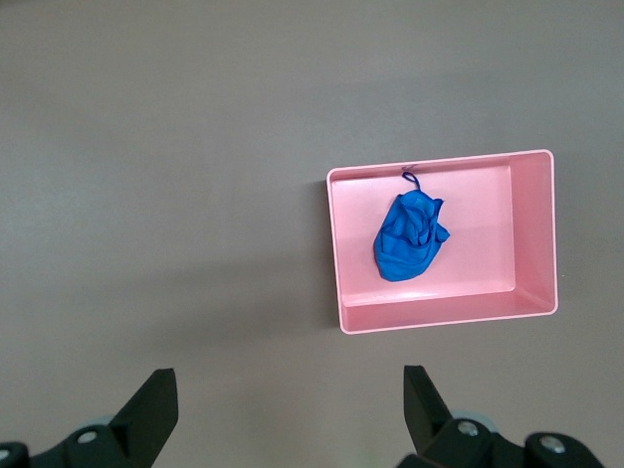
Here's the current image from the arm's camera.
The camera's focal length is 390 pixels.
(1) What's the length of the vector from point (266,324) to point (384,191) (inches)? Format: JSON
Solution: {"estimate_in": 12.0}
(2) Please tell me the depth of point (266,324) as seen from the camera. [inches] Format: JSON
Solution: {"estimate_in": 26.2}
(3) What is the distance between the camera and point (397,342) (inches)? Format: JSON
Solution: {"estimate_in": 26.3}
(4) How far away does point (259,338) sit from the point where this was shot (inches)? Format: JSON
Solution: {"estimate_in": 26.3}
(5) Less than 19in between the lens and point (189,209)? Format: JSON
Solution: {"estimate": false}
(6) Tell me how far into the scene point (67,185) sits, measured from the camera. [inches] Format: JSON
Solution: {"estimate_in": 25.3}
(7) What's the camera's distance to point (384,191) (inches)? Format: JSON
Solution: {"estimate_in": 25.2}
